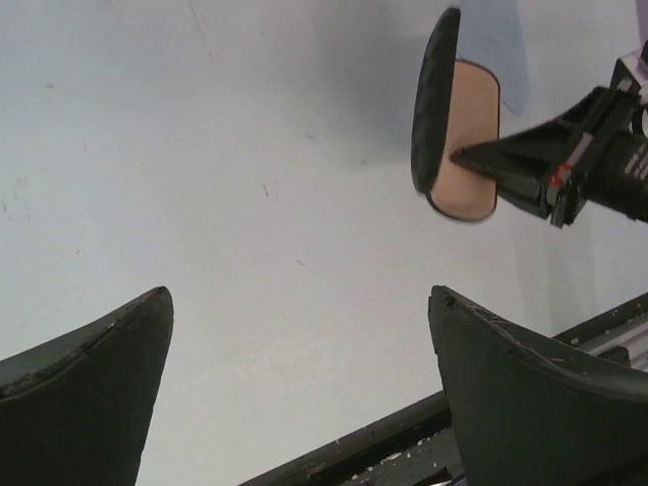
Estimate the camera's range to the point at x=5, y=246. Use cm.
28.2 cm

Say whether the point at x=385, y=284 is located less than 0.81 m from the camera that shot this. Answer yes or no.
yes

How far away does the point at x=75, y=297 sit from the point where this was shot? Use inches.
11.9 in

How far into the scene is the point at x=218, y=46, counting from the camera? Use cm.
35.5 cm

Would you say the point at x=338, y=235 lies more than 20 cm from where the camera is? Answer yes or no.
yes

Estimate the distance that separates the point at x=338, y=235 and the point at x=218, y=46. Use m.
0.193 m

